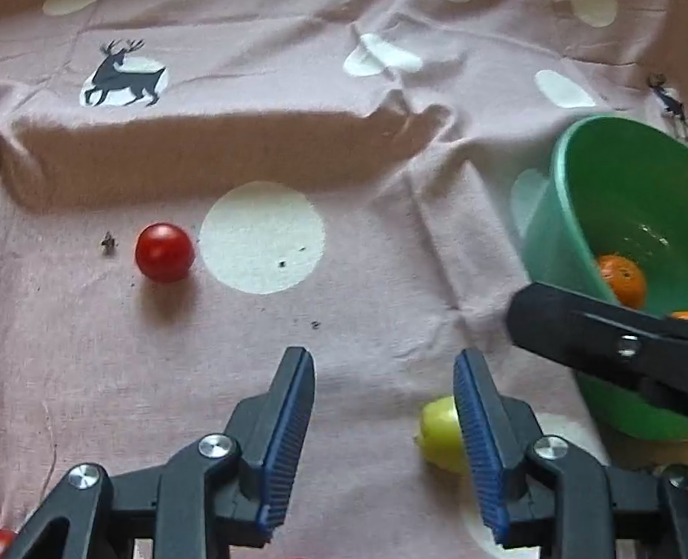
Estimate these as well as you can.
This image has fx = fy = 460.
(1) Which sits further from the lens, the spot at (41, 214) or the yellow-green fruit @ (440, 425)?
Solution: The spot at (41, 214), it's more distant.
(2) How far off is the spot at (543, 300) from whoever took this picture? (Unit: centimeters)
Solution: Depth: 10.6 cm.
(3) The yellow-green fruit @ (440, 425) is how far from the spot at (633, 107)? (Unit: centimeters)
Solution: I'd say 44.4 cm.
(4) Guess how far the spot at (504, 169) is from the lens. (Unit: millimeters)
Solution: 262 mm or so.
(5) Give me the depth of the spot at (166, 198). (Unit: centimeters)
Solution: 23.5 cm from the camera.
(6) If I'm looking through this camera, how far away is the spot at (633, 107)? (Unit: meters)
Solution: 0.406 m from the camera.
